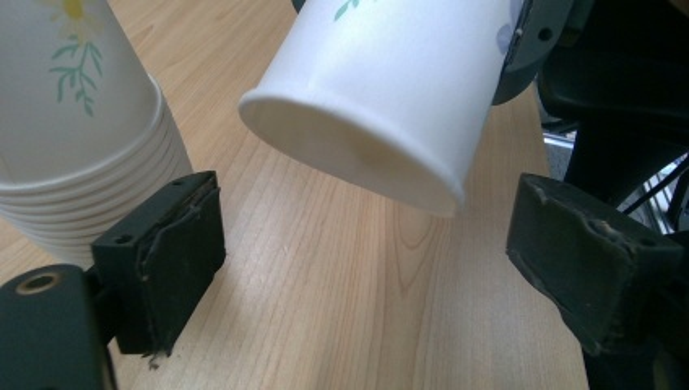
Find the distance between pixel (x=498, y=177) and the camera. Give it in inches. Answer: Close to 10.5 in.
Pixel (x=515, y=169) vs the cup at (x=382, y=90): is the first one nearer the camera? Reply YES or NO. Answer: NO
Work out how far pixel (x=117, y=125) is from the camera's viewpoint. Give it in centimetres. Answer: It's about 11.7 cm away.
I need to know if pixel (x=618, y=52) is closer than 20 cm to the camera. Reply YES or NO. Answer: NO
